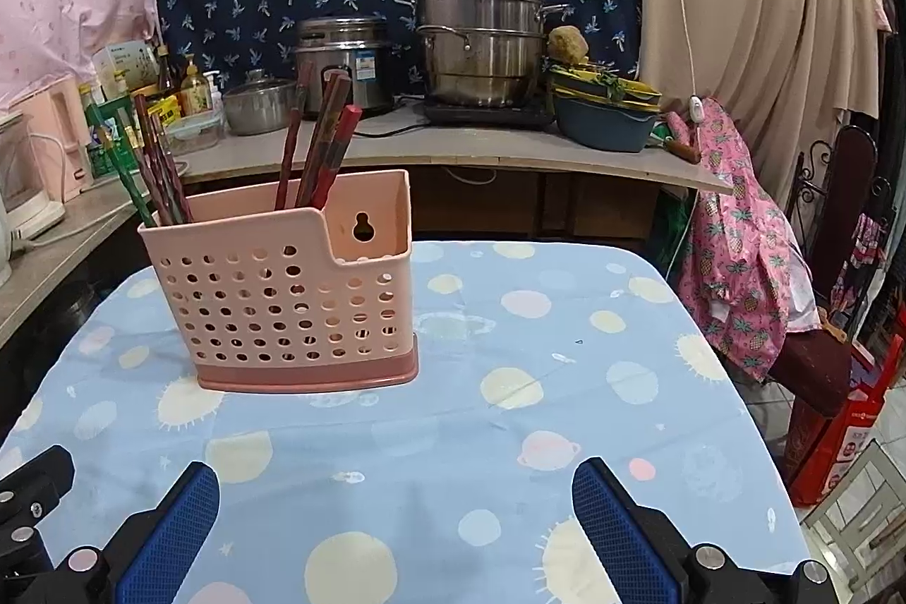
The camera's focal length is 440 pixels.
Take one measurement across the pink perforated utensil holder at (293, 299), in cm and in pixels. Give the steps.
Physical span ≈ 15.9 cm
Edge pixels: (271, 183), (291, 391)
Span in the image = √((291 - 271)² + (391 - 183)²) = 209 px
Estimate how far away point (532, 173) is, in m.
0.783
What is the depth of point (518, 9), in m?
0.665
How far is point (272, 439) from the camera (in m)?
0.296
